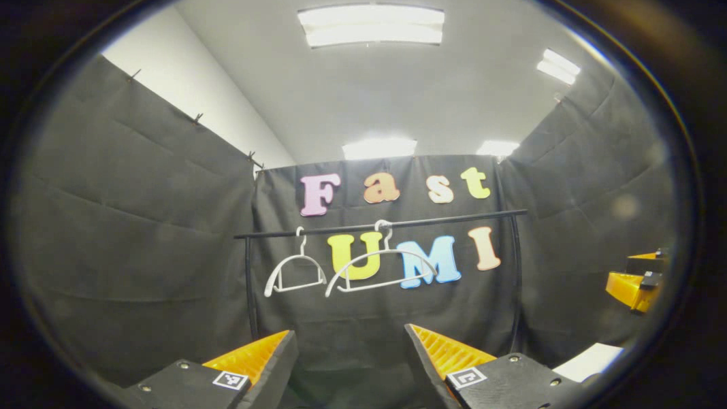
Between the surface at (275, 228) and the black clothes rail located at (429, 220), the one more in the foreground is the black clothes rail located at (429, 220).
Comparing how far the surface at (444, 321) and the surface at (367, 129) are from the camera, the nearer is the surface at (444, 321).
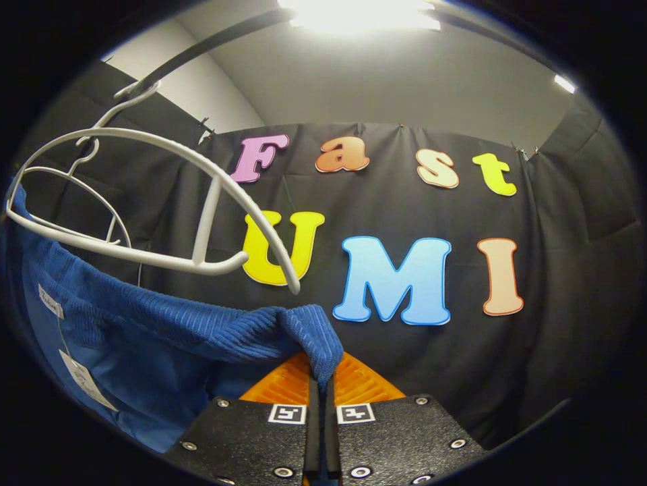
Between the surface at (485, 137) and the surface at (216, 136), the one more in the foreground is the surface at (216, 136).
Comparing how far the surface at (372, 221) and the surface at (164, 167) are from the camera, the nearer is the surface at (372, 221).
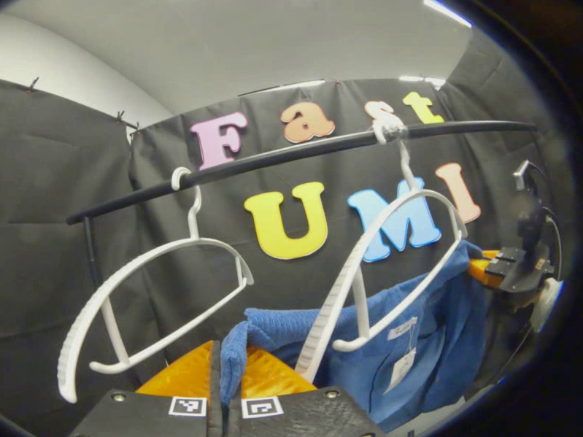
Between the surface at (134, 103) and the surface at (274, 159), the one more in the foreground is the surface at (274, 159).
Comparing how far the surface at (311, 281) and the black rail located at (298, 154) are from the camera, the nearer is the black rail located at (298, 154).
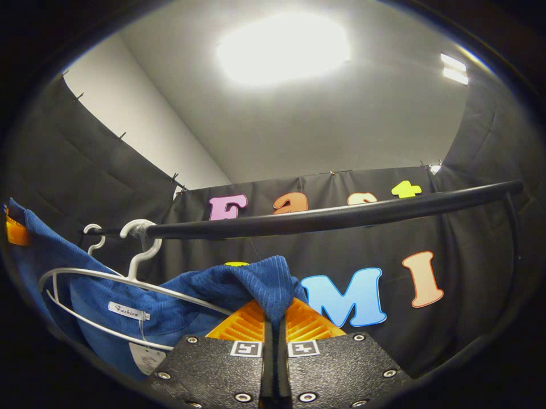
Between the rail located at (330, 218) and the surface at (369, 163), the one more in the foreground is the rail located at (330, 218).
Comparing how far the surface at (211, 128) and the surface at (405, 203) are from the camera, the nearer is the surface at (405, 203).
